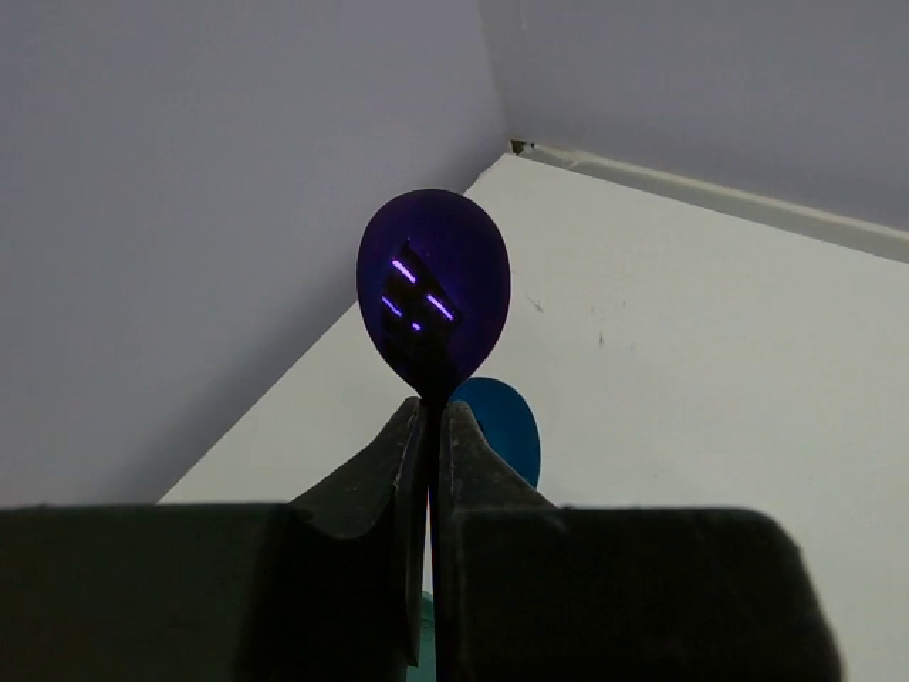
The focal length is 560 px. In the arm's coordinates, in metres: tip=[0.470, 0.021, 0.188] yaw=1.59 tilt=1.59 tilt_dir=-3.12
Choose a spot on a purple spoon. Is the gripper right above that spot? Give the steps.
Purple spoon: at (433, 293)
Spot straight below the gripper: (436, 409)
Error right in the picture ≈ 0.008 m
Error up in the picture ≈ 0.009 m
Picture right, in the arm's axes = (cos(yaw), sin(yaw)) = (cos(1.59), sin(1.59)) = (-0.019, 1.000)
Picture up, in the arm's axes = (-sin(yaw), cos(yaw)) = (-1.000, -0.019)
Move = error right × picture right + error up × picture up = 0.008 × (-0.019, 1.000) + 0.009 × (-1.000, -0.019) = (-0.009, 0.008) m
Target = tip + move = (0.470, 0.021) + (-0.009, 0.008) = (0.461, 0.029) m
Length of the move = √((-0.009)² + 0.008²) = 0.012 m
Lined up (within 0.02 m)? 0.012 < 0.02, so yes
